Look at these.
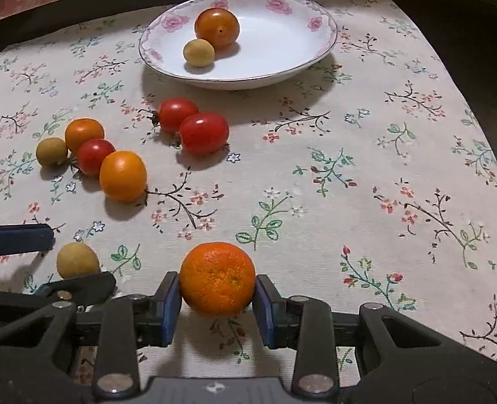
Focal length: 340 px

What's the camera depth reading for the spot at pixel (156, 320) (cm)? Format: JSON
{"value_cm": 9.4}
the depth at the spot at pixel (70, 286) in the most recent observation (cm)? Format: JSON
{"value_cm": 14.9}
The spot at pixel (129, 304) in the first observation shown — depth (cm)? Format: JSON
{"value_cm": 8.9}
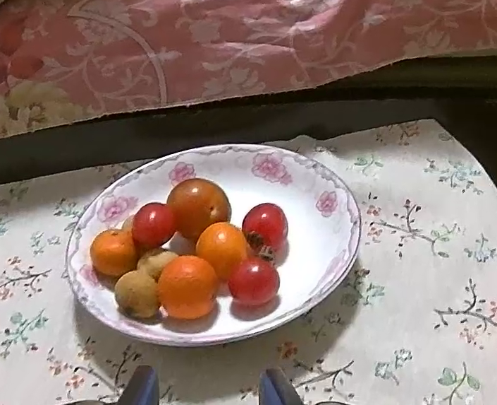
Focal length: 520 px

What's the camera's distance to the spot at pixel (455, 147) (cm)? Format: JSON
{"value_cm": 40.8}
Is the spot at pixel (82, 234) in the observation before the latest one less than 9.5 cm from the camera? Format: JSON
{"value": false}
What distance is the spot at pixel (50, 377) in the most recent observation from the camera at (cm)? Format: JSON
{"value_cm": 27.7}
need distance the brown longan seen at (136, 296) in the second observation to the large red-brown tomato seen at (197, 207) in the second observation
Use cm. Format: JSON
{"value_cm": 7.0}
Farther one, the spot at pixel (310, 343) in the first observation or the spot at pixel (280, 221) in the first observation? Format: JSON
{"value": "spot at pixel (280, 221) in the first observation"}
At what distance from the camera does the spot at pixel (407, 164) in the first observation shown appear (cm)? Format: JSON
{"value_cm": 22.5}
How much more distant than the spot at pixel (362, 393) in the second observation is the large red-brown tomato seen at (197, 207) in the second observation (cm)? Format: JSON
{"value_cm": 7.1}
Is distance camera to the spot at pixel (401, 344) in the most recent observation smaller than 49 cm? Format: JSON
{"value": true}
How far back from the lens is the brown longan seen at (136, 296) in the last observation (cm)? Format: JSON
{"value_cm": 28.4}
